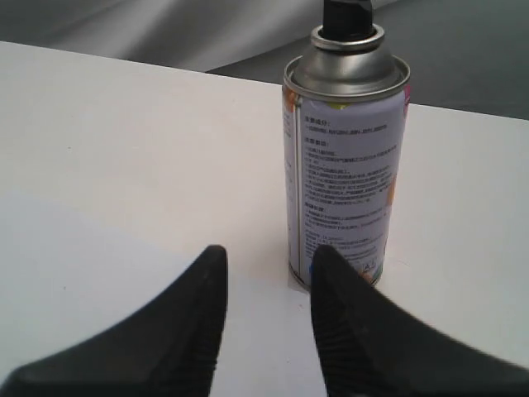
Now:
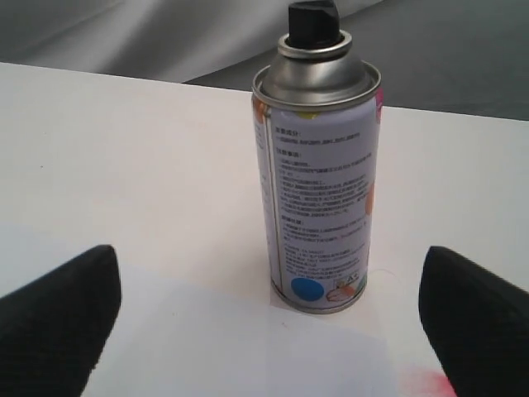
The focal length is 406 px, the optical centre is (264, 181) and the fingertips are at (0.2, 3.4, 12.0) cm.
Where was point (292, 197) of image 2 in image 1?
[316, 185]
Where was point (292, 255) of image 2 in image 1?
[312, 241]
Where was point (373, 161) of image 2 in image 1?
[397, 154]
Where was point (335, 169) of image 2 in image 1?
[361, 159]
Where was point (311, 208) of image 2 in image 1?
[334, 196]
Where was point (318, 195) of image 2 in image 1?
[342, 184]
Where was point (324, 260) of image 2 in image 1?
[343, 247]
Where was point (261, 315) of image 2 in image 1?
[279, 297]
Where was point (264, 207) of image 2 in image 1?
[287, 194]
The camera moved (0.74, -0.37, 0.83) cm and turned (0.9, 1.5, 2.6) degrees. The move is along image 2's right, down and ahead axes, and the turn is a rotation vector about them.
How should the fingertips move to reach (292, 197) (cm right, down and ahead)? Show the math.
In image 1: (316, 185)
Lens distortion: small
Corrected for the turn = (316, 185) rotated by (-0.9, -1.5, -2.6) degrees = (306, 189)
Disparity in x = 306 - 292 = 14 px
Pixels from centre = 306 - 264 = 42 px
Depth = (focal length * move right - pixels from centre * move ahead) / disparity = (406 * 0.74 - 42 * 0.83) / 14 = (300.44 - 34.86) / 14 = 265.58 / 14 = 19.0 cm
Right of the camera = (x - centre x) * depth / focal length = (292 - 264) * 19.0 / 406 = 1.3 cm
Down from the camera = (y - centre y) * depth / focal length = (197 - 181) * 19.0 / 406 = 0.7 cm
From the fingertips = (right, down, depth) - fingertips = (1.3, 0.7, 19.0) - (0.2, 3.4, 12.0) = (1.1, -2.7, 7.0) cm
Would closing now pinch that exact spot? no
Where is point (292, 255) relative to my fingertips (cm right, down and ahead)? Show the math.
In image 1: (312, 241)
Lens distortion: small
Corrected for the turn = (312, 241) rotated by (-0.9, -1.5, -2.6) degrees = (304, 245)
Disparity in x = 304 - 292 = 12 px
Pixels from centre = 304 - 264 = 40 px
Depth = (focal length * move right - pixels from centre * move ahead) / disparity = (406 * 0.74 - 40 * 0.83) / 12 = (300.44 - 33.2) / 12 = 267.24 / 12 = 22.3 cm
Right of the camera = (x - centre x) * depth / focal length = (292 - 264) * 22.3 / 406 = 1.5 cm
Down from the camera = (y - centre y) * depth / focal length = (255 - 181) * 22.3 / 406 = 4.1 cm
From the fingertips = (right, down, depth) - fingertips = (1.5, 4.1, 22.3) - (0.2, 3.4, 12.0) = (1.3, 0.7, 10.3) cm
Would closing now pinch that exact spot? no
